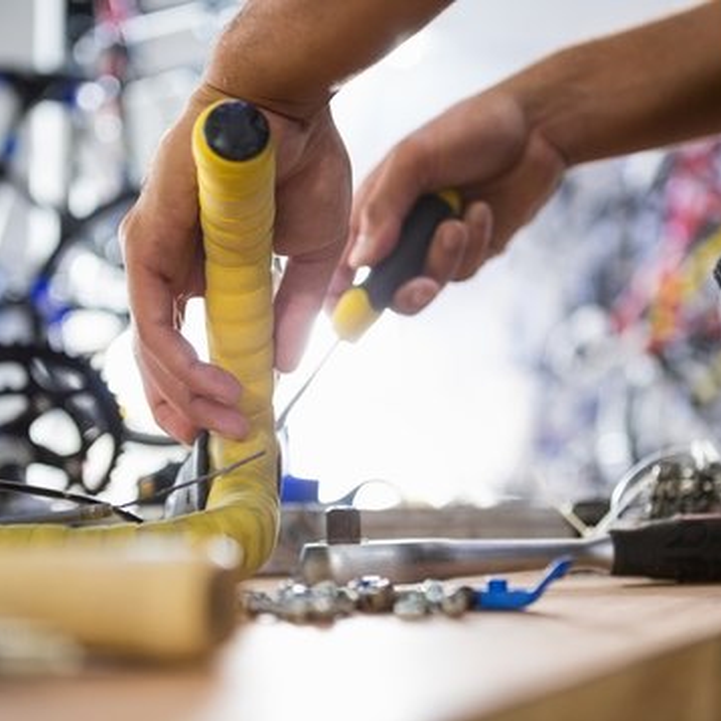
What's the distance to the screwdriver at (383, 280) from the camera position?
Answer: 103.6 centimeters.
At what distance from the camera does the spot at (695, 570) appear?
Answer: Somewhere near 82.8 centimeters.
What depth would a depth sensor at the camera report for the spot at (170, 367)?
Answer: Maybe 81.8 centimeters.
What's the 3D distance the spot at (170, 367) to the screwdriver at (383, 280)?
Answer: Estimated: 24.3 centimeters.
